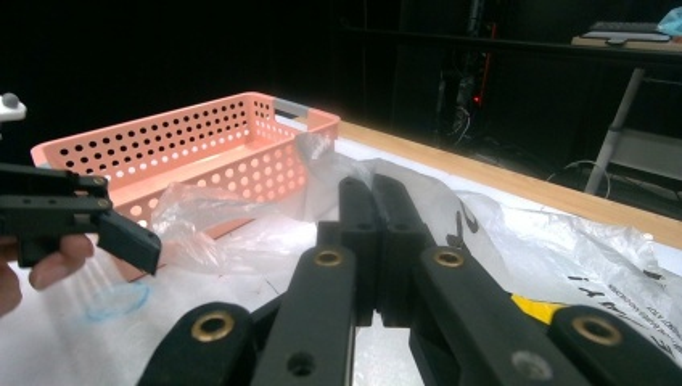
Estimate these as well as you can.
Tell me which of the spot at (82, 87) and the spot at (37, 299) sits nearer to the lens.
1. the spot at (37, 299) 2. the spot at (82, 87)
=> 1
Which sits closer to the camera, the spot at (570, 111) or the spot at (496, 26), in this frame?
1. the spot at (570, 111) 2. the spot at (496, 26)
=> 1
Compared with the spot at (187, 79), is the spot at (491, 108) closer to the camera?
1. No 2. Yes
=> 1
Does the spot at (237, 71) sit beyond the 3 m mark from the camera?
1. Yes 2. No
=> 2
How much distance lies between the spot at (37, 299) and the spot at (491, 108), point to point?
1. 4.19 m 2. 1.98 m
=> 2
